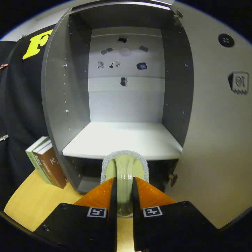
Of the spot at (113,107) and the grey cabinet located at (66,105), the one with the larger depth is the spot at (113,107).
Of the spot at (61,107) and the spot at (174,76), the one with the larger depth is the spot at (174,76).
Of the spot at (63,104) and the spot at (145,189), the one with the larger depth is the spot at (63,104).
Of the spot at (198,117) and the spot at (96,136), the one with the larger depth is the spot at (96,136).
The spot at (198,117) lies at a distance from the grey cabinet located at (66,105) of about 0.36 metres.
